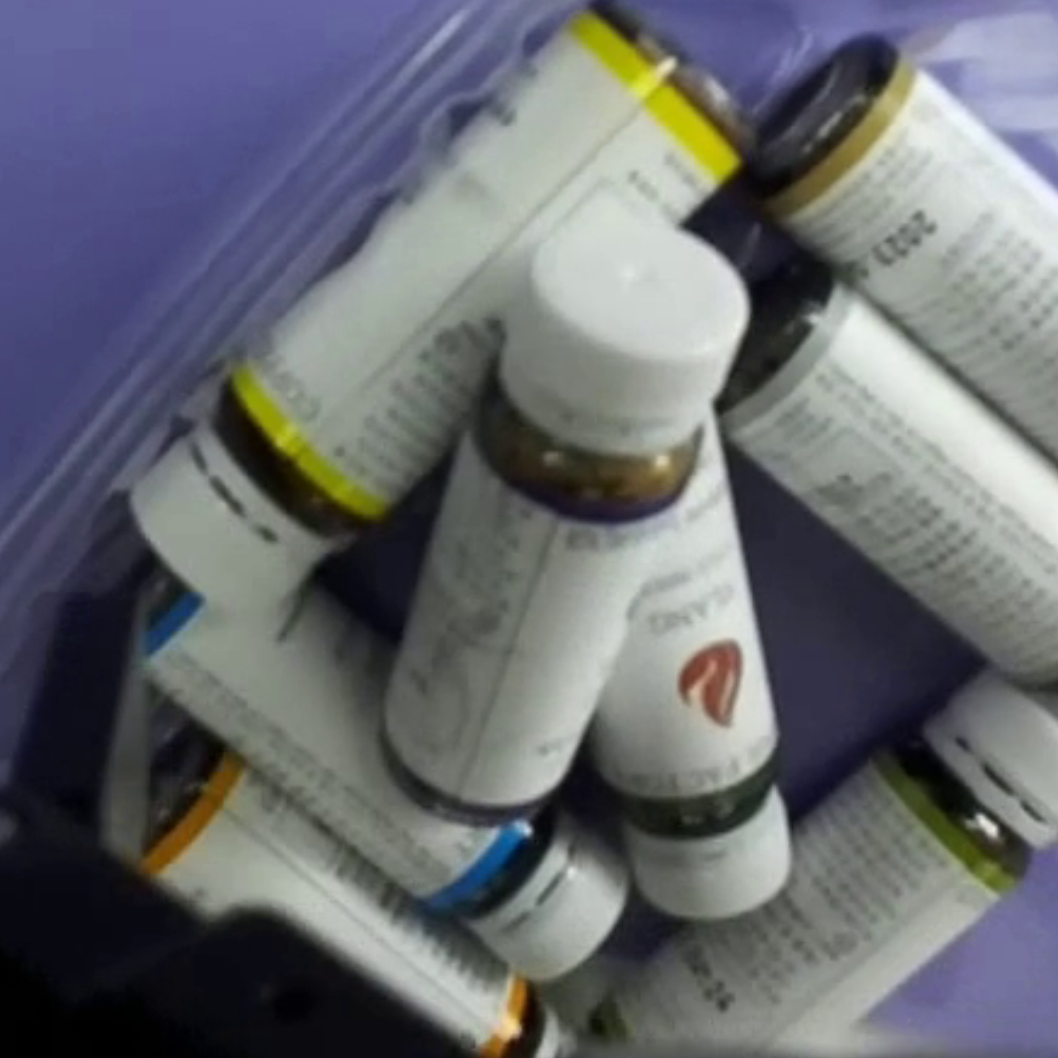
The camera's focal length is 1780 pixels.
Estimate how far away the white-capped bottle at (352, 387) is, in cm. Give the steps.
True size ≈ 7.7 cm
Endpoints: (169, 567), (684, 63)
Size in the image = √((684 − 169)² + (567 − 63)²) = 721 px
Depth = focal length × true size / size in the image = 1780 × 7.7 / 721 = 19.0 cm
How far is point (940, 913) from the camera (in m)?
0.234
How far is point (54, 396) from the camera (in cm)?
24.3
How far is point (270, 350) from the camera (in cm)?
19.5
